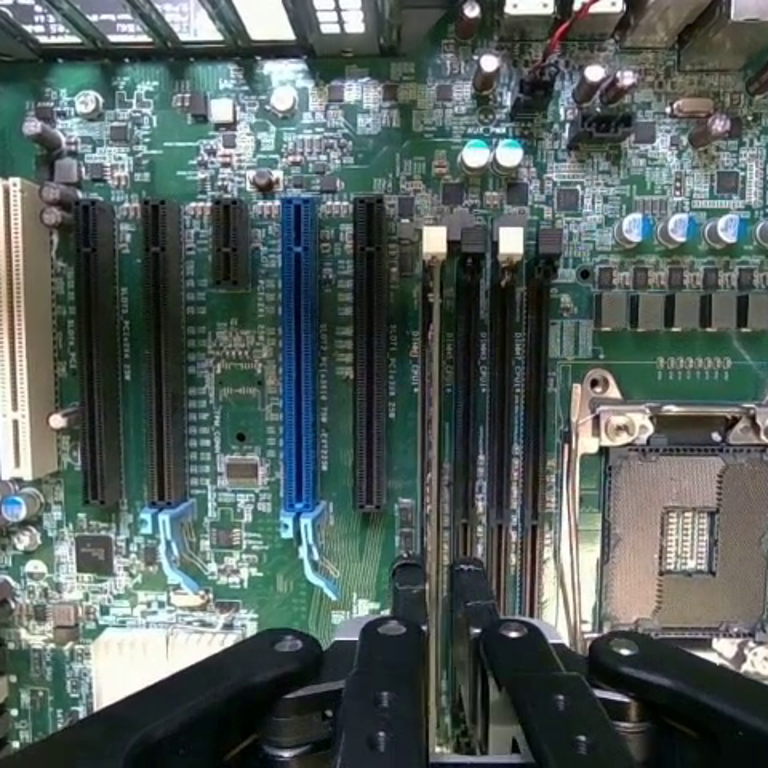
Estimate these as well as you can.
Tell me how wide the empty processor socket at (690, 527) is. Roughly is fine.
Answer:
5 centimetres
Next, the distance between the ram at (429, 416) and the empty processor socket at (690, 527). Roughly is fine.
Answer:
9 centimetres
Could you estimate how far the empty processor socket at (690, 527) is from the camera? Roughly is fine.
Answer:
19 centimetres
